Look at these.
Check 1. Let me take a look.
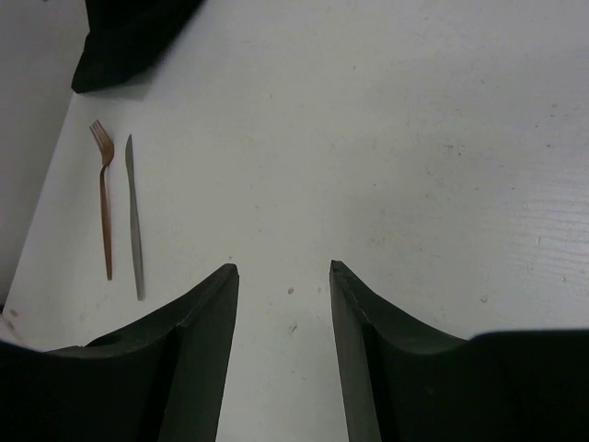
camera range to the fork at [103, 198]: 46 centimetres
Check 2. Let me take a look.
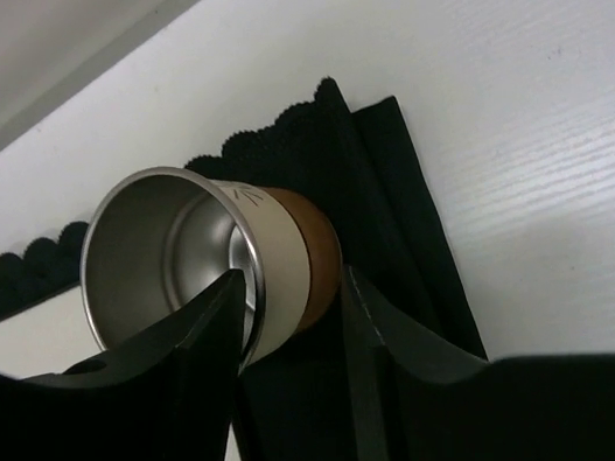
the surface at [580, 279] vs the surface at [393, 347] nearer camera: the surface at [393, 347]
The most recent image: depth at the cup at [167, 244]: 19 centimetres
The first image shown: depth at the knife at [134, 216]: 41 centimetres
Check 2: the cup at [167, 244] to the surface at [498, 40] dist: 16 centimetres
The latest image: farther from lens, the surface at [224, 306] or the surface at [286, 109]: the surface at [286, 109]
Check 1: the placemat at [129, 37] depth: 45 centimetres
